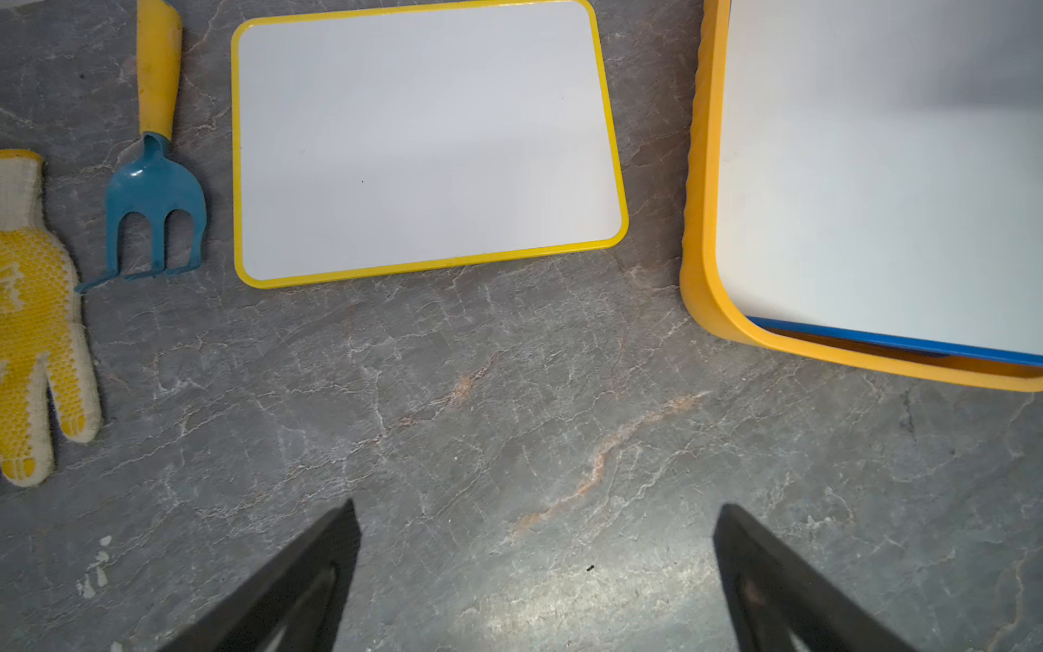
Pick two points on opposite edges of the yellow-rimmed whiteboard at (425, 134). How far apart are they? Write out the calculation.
Actual size ≈ 30.0 cm
Edge pixels: (233, 156), (610, 113)
Size in pixels = √((610 − 233)² + (156 − 113)²) = 379 px
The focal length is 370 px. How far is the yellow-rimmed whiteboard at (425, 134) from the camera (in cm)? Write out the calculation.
Depth = focal length × actual size ÷ size in pixels = 370 × 30.0 ÷ 379 = 29.3 cm
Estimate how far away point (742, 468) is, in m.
0.272
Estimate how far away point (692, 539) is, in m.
0.263
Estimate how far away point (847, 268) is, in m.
0.281
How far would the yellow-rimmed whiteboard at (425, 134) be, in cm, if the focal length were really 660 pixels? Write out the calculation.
Depth = focal length × actual size ÷ size in pixels = 660 × 30.0 ÷ 379 = 52.2 cm
